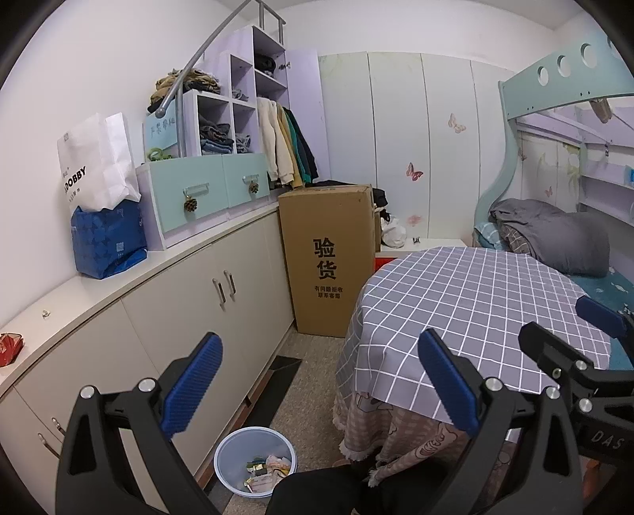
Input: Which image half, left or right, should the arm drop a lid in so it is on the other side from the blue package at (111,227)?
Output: right
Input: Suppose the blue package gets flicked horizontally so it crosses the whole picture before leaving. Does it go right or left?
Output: right
